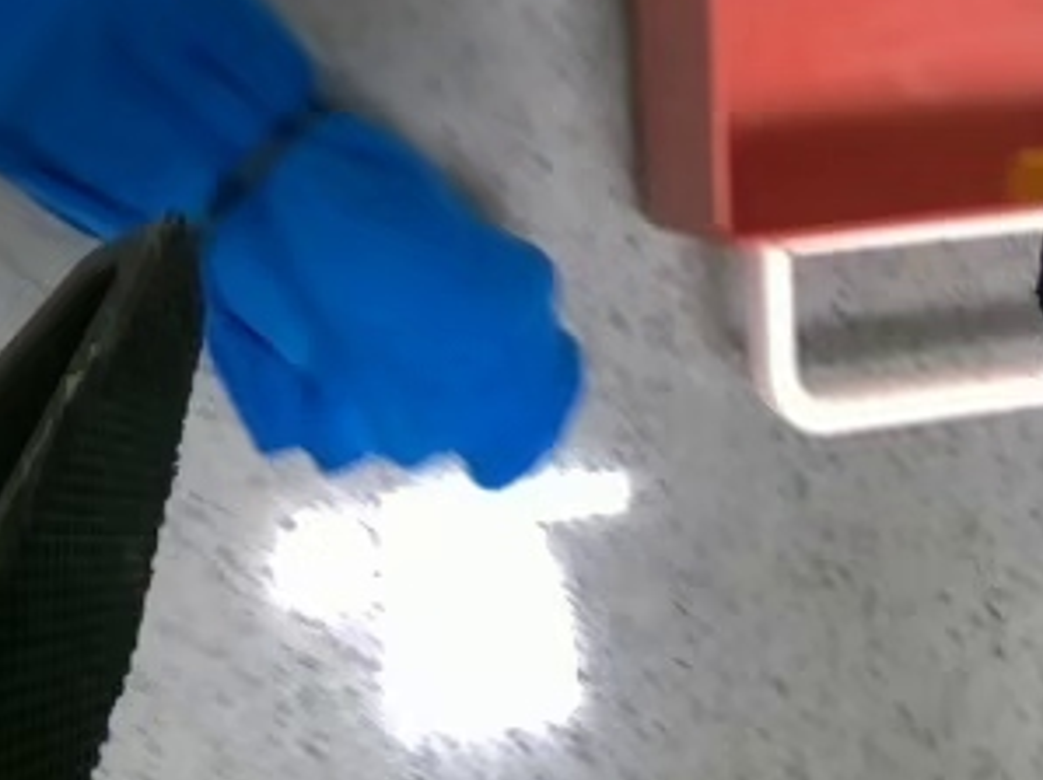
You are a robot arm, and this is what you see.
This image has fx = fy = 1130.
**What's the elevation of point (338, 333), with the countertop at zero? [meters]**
0.052

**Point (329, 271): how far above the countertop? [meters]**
0.054

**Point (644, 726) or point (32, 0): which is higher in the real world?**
point (32, 0)

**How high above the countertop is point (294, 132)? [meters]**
0.039

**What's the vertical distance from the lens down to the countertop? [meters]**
0.299

